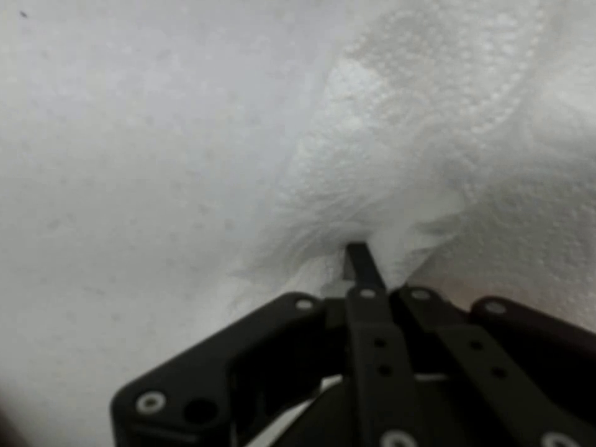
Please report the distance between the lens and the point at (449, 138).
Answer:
Around 5.7 in
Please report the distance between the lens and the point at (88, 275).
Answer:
Around 7.4 in
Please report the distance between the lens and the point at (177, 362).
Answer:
Around 3.8 in
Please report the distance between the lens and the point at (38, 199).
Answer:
Around 6.8 in
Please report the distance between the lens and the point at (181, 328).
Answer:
Around 7.9 in
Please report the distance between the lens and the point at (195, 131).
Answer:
Around 6.0 in
